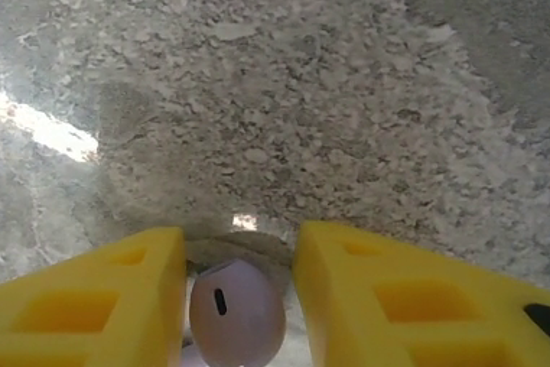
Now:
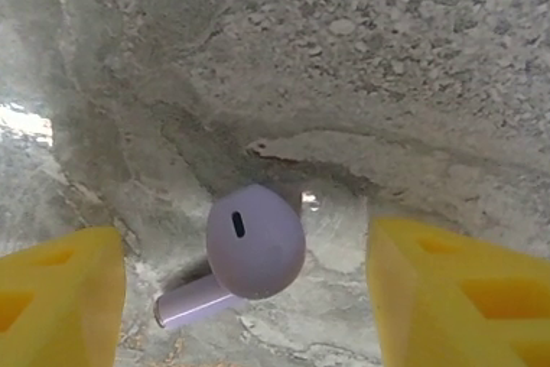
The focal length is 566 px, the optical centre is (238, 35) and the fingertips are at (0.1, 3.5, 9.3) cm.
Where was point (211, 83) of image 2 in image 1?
[127, 178]
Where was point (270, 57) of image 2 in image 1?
[186, 167]
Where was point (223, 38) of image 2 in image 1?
[145, 142]
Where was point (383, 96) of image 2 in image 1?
[282, 222]
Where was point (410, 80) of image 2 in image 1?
[310, 214]
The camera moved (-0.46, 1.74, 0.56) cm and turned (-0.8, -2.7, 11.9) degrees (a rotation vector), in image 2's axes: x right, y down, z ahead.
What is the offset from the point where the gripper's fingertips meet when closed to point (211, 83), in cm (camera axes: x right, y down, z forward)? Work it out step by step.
Same point in image 1: (127, 178)
Lens distortion: small
Without the rotation = (127, 178) rotated by (0.8, 2.7, -11.9) degrees = (185, 186)
Shift in y = 186 - 83 = 103 px
Pixels from centre = 186 - 35 = 151 px
Depth = (focal length × move down - pixels from centre × move ahead) / shift = (566 × 1.74 - 151 × 0.56) / 103 = (984.84 - 84.56) / 103 = 900.28 / 103 = 8.7 cm
Right of the camera = (x - centre x) × depth / focal length = (211 - 238) × 8.7 / 566 = -0.4 cm
Down from the camera = (y - centre y) × depth / focal length = (83 - 35) × 8.7 / 566 = 0.7 cm
From the fingertips = (right, down, depth) - fingertips = (-0.4, 0.7, 8.7) - (0.1, 3.5, 9.3) = (-0.5, -2.8, -0.6) cm
Between the fingers? no
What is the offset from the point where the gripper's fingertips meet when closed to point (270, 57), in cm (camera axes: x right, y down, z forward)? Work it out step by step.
Same point in image 1: (186, 167)
Lens distortion: small
Without the rotation = (186, 167) rotated by (0.8, 2.7, -11.9) degrees = (240, 164)
Shift in y = 164 - 57 = 107 px
Pixels from centre = 164 - 35 = 129 px
Depth = (focal length × move down - pixels from centre × move ahead) / shift = (566 × 1.74 - 129 × 0.56) / 107 = (984.84 - 72.24) / 107 = 912.6 / 107 = 8.5 cm
Right of the camera = (x - centre x) × depth / focal length = (270 - 238) × 8.5 / 566 = 0.5 cm
Down from the camera = (y - centre y) × depth / focal length = (57 - 35) × 8.5 / 566 = 0.3 cm
From the fingertips = (right, down, depth) - fingertips = (0.5, 0.3, 8.5) - (0.1, 3.5, 9.3) = (0.4, -3.2, -0.8) cm
Between the fingers? no
